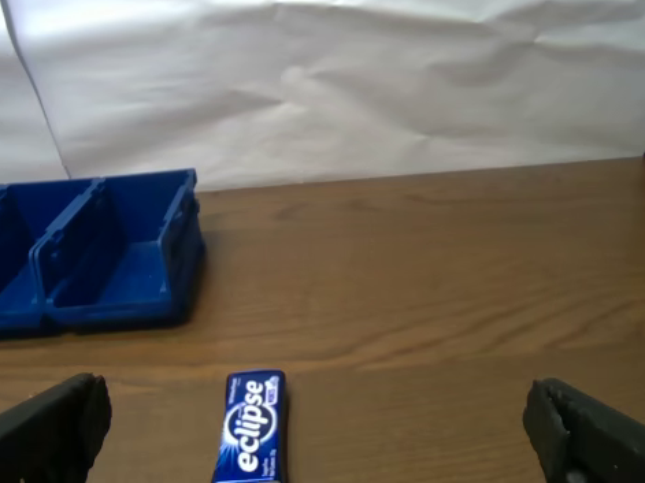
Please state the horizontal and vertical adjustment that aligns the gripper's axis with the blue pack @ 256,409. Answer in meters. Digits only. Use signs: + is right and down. -0.040, 0.136
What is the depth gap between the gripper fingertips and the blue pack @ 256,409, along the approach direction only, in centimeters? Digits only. 10.9
